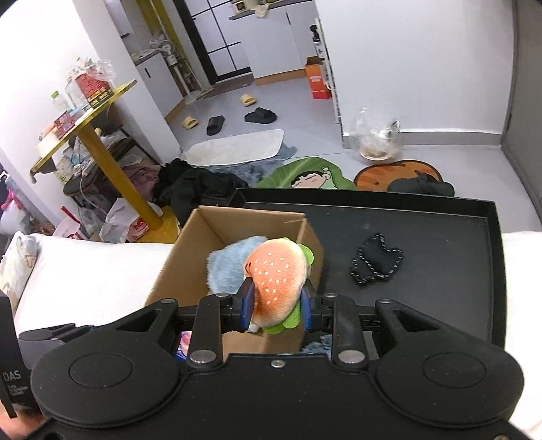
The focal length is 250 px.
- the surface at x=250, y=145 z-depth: 1.45 metres
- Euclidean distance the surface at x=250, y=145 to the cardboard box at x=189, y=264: 1.25 metres
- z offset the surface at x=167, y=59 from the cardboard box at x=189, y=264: 1.81 metres
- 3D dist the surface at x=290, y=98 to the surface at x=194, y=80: 1.55 metres
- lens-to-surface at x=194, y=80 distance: 2.56 metres
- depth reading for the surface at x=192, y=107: 2.36 metres
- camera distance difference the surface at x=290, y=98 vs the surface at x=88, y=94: 1.17 metres
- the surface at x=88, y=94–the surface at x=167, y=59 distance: 2.11 metres
